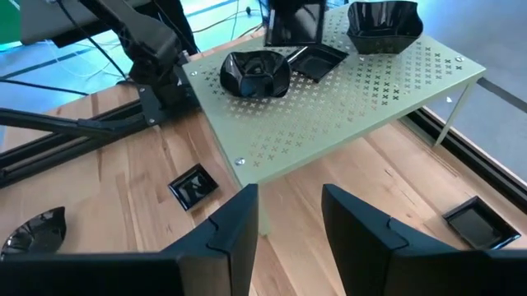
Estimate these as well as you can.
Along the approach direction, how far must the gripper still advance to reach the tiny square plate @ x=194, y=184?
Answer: around 284mm
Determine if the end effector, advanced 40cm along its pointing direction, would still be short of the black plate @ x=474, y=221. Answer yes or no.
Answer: no
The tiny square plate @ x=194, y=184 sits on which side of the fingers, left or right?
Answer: left
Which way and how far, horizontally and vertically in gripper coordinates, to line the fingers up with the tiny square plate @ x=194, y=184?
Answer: left 130mm / down 149mm
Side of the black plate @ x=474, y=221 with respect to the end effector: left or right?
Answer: right
